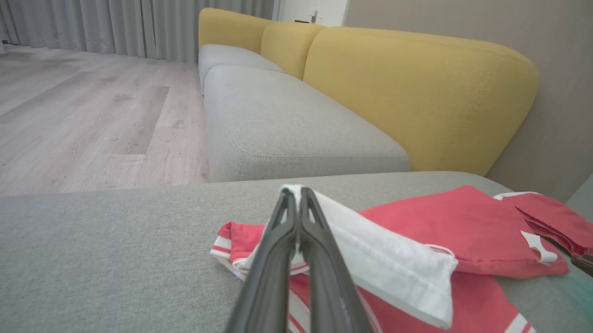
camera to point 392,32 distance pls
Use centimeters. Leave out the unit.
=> 88.2
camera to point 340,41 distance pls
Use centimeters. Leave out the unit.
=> 111.1
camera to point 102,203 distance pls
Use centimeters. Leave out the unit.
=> 24.9
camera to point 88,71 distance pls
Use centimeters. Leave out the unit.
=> 185.6
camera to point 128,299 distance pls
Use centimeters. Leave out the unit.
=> 16.1
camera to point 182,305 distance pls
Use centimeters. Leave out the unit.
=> 16.4
